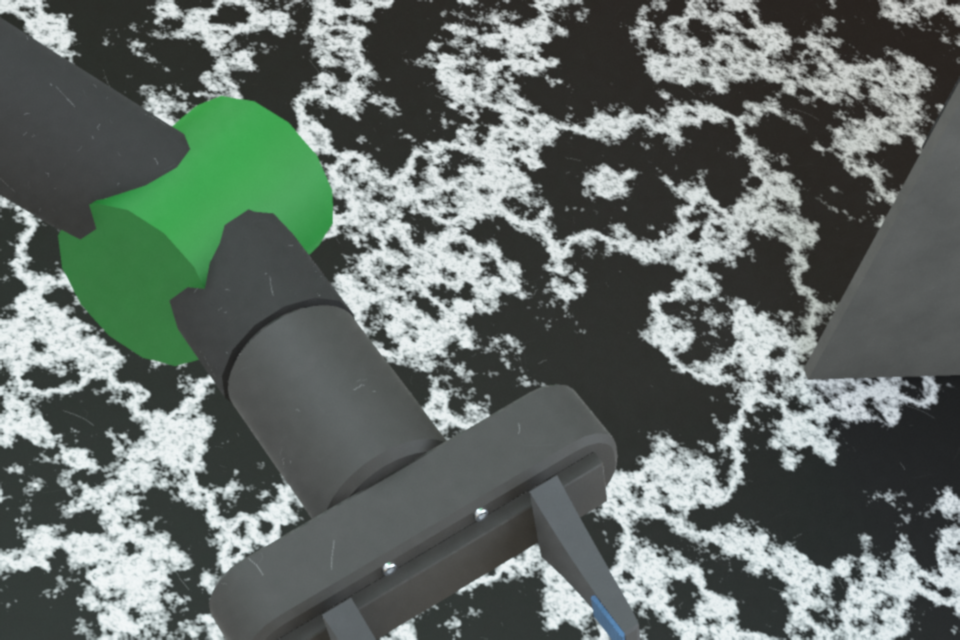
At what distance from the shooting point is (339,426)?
70.7 cm

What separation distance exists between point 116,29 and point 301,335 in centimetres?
161.6

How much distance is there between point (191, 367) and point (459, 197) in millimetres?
372

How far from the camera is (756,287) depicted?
88.84 inches

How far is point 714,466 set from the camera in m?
2.09

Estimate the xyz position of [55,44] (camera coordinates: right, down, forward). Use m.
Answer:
(-0.436, -0.283, 2.249)

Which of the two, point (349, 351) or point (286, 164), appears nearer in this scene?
point (349, 351)

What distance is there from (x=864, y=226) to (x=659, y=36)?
12.99 inches

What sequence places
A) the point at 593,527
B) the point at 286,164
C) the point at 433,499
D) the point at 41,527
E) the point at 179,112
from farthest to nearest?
the point at 179,112
the point at 593,527
the point at 41,527
the point at 286,164
the point at 433,499

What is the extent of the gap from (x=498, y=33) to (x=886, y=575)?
0.76 meters

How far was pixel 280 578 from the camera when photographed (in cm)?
68.2

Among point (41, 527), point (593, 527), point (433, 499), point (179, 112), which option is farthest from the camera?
point (179, 112)

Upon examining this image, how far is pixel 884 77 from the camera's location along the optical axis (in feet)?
8.29

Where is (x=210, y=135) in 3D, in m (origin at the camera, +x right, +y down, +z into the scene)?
(-0.096, -0.066, 0.781)

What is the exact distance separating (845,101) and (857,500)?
22.46 inches

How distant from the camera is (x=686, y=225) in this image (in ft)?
7.52

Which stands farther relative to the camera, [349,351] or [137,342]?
[137,342]

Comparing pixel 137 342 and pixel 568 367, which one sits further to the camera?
pixel 568 367

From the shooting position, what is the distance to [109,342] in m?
2.02

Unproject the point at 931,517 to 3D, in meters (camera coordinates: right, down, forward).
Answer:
(0.435, 0.190, 2.109)

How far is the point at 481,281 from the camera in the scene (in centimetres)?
217.2

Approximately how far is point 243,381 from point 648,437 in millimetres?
1381

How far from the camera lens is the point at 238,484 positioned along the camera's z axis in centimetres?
194.5
